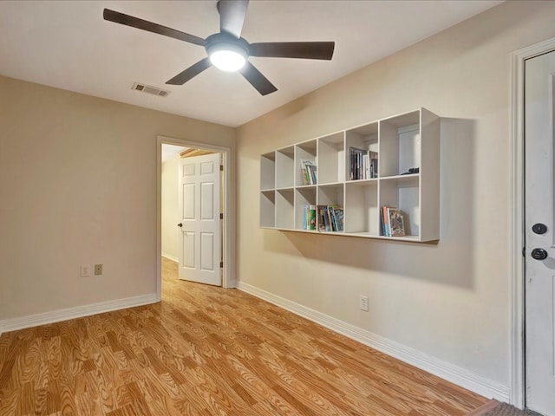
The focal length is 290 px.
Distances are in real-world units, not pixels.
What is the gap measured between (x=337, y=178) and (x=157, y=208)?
2223mm

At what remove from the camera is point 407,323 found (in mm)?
2176

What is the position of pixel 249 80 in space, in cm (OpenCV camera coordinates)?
(-20, -91, 207)

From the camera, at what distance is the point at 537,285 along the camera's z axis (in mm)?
1601

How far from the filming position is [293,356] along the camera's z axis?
7.30 feet

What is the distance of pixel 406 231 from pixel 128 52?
2557 millimetres

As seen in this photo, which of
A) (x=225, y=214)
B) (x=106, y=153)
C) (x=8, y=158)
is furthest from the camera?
(x=225, y=214)

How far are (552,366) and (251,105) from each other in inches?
129

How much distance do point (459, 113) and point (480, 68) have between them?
0.29 meters

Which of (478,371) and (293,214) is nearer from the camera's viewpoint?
(478,371)

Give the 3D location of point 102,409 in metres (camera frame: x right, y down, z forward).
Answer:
(-0.97, 1.12, 1.62)

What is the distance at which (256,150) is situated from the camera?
385cm

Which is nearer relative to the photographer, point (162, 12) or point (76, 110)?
point (162, 12)

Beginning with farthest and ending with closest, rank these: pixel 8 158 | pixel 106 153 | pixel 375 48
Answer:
pixel 106 153 > pixel 8 158 > pixel 375 48

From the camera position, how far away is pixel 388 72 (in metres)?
2.33

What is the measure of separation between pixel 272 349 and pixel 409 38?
256 centimetres

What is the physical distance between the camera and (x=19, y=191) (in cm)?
276

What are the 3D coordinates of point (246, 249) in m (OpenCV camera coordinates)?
(-0.42, 0.57, 4.02)

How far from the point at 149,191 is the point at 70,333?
1.64 metres

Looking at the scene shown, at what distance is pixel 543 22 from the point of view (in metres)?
1.58

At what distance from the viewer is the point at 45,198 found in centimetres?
289

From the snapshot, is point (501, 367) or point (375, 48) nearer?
point (501, 367)

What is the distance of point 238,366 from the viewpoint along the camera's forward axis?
6.84ft
